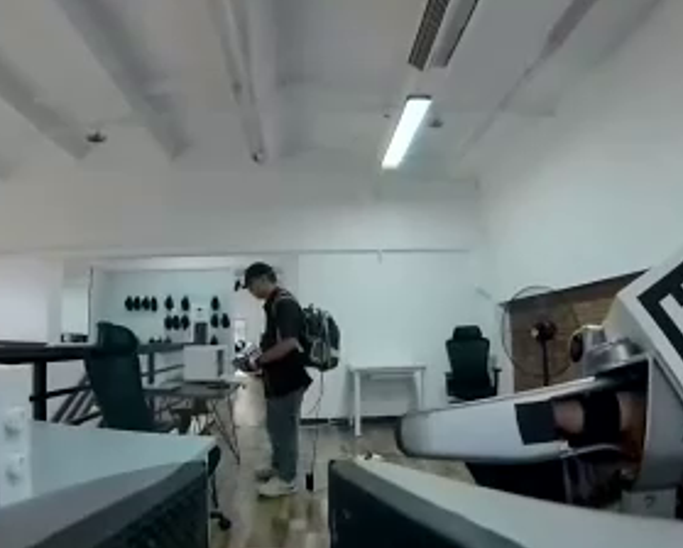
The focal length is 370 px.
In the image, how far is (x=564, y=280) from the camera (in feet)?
11.510

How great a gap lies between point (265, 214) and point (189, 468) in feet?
16.425

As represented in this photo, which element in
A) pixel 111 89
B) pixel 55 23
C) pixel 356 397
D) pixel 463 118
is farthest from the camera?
pixel 356 397

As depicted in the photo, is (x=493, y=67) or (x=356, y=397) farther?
(x=356, y=397)

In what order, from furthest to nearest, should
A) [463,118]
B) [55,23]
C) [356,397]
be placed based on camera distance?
1. [356,397]
2. [463,118]
3. [55,23]

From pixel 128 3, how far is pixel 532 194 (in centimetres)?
438.0

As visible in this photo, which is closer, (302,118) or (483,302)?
(302,118)

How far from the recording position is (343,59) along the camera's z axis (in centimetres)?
320.7

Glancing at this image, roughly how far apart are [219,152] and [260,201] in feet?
3.099

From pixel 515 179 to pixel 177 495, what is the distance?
16.109 ft

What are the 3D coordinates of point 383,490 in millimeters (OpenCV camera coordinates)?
(12, 57, 90)

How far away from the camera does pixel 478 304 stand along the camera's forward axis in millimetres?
4989

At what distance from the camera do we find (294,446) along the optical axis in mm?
2404

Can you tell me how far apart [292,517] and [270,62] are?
3.661 m

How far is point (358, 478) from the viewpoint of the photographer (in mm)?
97

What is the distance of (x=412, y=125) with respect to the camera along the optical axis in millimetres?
3380

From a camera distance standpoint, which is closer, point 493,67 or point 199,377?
point 199,377

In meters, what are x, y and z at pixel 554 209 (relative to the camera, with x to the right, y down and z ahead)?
(2.216, -0.669, 3.668)

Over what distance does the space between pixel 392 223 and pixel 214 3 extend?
3.469m

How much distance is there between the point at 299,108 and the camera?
3941mm

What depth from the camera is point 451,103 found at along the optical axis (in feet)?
11.855

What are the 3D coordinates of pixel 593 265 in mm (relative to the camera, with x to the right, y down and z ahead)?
(2283, -86, 3125)

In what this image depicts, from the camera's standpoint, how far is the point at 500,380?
448.9 cm
